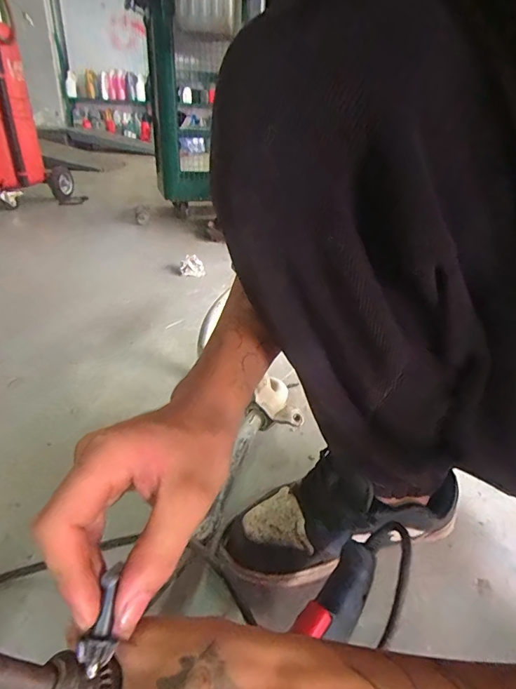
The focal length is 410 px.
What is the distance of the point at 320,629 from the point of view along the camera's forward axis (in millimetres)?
309

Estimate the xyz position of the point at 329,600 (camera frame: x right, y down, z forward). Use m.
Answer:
(0.059, 0.210, 0.333)

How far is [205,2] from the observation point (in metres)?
1.240

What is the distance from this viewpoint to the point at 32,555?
43.4 centimetres

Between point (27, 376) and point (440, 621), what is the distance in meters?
0.693

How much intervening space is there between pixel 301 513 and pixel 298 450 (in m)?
0.171

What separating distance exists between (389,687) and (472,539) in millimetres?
387

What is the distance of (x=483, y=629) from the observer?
38.7 centimetres

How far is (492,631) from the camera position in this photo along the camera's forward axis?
38.5cm

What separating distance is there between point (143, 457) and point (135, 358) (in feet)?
2.047

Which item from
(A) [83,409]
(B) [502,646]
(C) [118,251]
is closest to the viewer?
(B) [502,646]

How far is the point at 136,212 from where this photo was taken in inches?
67.00

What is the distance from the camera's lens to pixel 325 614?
0.316 m

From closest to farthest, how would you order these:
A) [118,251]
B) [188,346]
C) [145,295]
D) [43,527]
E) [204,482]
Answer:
[43,527], [204,482], [188,346], [145,295], [118,251]

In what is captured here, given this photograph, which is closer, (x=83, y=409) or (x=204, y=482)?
(x=204, y=482)

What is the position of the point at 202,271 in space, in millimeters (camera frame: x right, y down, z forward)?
(-163, -215, 1205)

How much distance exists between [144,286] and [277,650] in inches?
41.45

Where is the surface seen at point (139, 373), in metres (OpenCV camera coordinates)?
(-0.217, 0.053, 0.744)

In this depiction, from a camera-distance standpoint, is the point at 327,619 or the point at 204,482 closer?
the point at 204,482

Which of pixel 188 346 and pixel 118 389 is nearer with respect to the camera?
pixel 118 389

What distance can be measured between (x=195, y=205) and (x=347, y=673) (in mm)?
1875

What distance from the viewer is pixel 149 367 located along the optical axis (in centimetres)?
76.4

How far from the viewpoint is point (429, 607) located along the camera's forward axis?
405 mm
